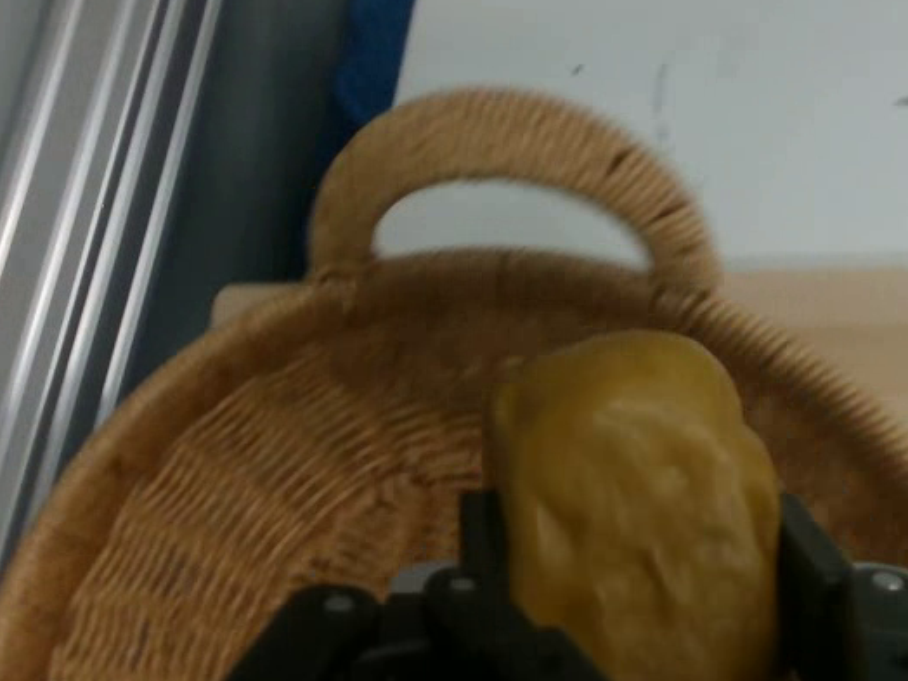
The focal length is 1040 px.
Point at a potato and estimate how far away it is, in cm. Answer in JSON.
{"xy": [635, 513], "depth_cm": 14.9}
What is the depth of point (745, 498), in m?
0.154
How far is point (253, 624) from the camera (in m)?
0.317
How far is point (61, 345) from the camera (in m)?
0.448
